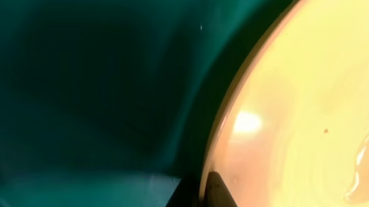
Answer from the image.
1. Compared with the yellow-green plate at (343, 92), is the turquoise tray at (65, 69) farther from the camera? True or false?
false
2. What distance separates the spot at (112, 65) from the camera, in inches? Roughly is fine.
about 3 in
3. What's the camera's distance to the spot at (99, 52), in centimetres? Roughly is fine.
about 8 cm
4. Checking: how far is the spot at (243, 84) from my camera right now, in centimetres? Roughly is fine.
about 9 cm
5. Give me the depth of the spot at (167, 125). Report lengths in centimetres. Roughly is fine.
about 9 cm
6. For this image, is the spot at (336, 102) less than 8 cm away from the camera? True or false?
false
